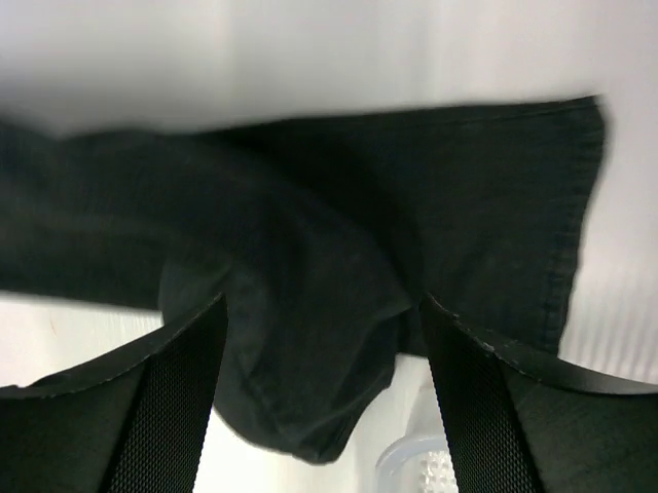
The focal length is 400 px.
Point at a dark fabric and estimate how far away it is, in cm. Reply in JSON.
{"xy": [323, 221], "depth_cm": 24.7}
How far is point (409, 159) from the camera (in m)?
0.291
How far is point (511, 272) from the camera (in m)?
0.304
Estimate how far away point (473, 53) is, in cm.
27.3
